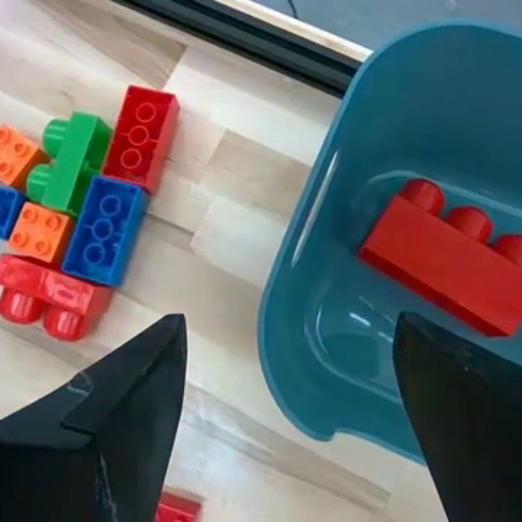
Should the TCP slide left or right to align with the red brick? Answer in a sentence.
With respect to the fingers, the red brick is located on the right.
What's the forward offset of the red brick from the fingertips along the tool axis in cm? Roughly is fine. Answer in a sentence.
The red brick lies ahead of the gripper tips, along the gripper axis, by 15 centimeters.
